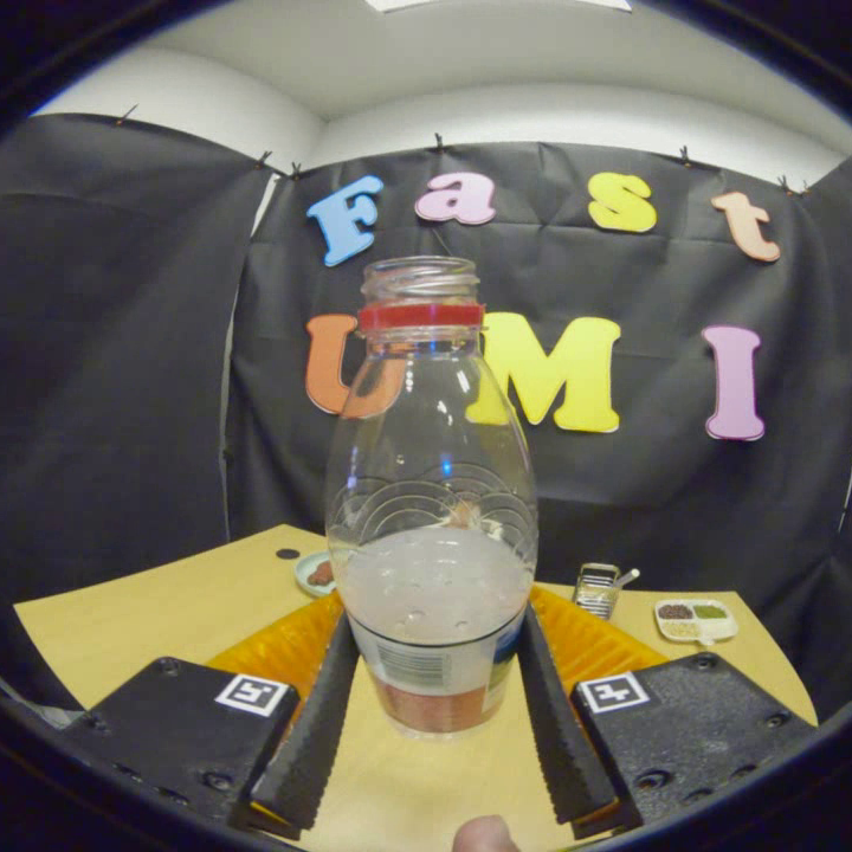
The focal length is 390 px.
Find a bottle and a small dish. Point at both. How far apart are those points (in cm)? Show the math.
Bottle: pixel (431, 524), depth ≈ 8.6 cm
Small dish: pixel (310, 560), depth ≈ 71.3 cm
Gap across the image ≈ 35.3 cm
Depth gap = 71.3 - 8.6 = 62.7 cm
Straight-line distance = √(gap across the image² + depth gap²) = √(35.3² + 62.7²) = 72.0 cm
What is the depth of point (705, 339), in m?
0.70
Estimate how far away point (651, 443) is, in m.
0.74
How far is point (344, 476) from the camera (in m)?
0.09
